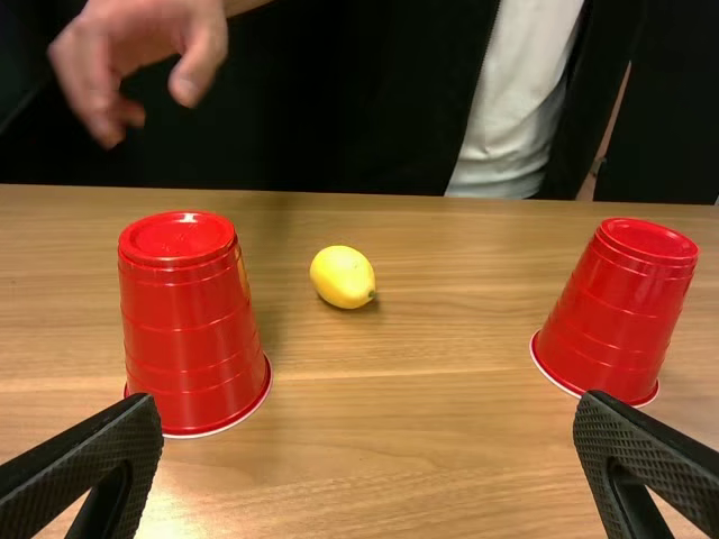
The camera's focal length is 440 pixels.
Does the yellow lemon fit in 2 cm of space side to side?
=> no
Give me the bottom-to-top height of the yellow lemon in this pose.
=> roughly 4.7 cm
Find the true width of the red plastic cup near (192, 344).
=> roughly 7.2 cm
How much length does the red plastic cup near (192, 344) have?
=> roughly 13.5 cm
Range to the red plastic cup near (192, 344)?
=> roughly 24.2 cm
